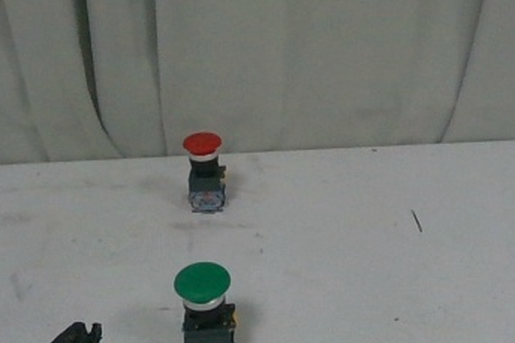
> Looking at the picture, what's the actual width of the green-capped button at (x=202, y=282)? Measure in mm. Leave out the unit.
38
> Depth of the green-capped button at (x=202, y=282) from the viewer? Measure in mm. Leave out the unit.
404
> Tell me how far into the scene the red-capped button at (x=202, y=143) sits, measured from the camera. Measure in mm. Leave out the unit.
587
